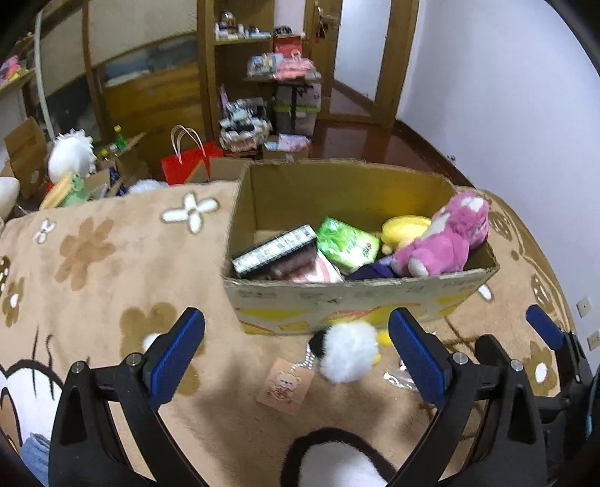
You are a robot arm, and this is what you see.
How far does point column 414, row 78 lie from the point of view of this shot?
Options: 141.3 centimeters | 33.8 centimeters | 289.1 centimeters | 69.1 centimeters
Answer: 141.3 centimeters
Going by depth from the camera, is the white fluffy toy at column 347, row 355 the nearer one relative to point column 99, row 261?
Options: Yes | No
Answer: Yes
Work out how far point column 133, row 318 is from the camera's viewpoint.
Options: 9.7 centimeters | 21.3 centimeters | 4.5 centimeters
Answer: 21.3 centimeters
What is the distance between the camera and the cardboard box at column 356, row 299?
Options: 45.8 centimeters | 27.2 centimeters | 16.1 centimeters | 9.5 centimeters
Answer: 16.1 centimeters
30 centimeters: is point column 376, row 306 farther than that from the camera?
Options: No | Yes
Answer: No
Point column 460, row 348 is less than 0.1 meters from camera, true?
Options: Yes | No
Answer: No
